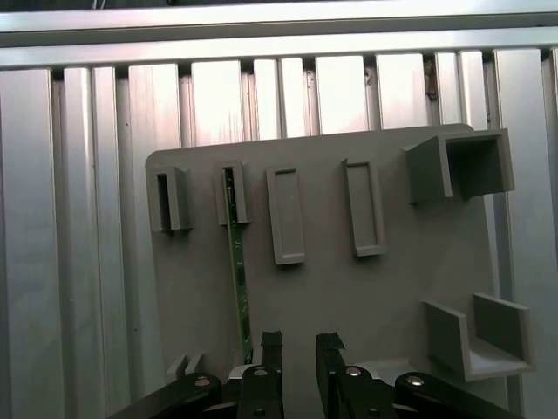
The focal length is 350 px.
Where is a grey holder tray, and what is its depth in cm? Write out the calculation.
Position in the image: (343, 257)
Endpoints: (157, 291), (489, 257)
Size in pixels = sqrt((489 - 157)^2 + (291 - 257)^2) = 334 px
Actual size: about 20.5 cm
Distance = focal length * actual size / size in pixels = 350 * 20.5 / 334 = 21.5 cm
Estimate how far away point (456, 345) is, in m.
0.179
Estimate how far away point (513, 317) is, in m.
0.180
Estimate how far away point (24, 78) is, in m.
0.214
